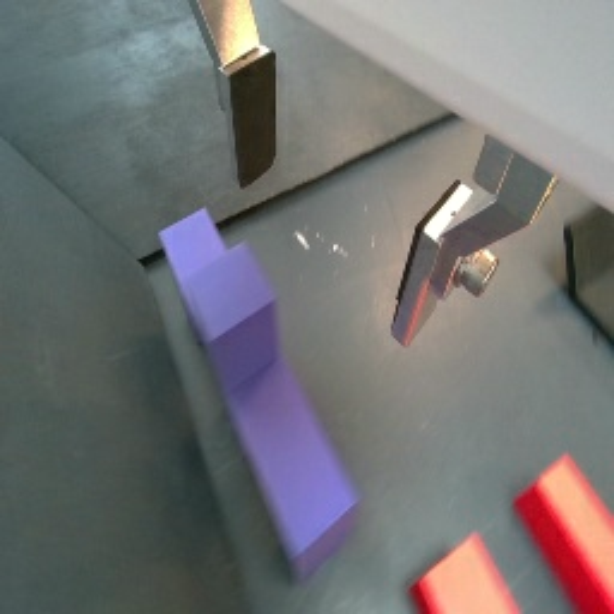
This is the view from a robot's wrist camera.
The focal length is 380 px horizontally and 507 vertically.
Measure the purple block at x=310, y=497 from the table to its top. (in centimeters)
Approx. 6.7 centimetres.
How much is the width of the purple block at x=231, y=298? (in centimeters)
Approx. 3.2 centimetres.
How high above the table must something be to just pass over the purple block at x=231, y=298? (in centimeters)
Approx. 10.0 centimetres.
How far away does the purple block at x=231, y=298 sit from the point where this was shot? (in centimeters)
Approx. 15.8 centimetres.
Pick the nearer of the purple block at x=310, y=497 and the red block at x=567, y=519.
The purple block.
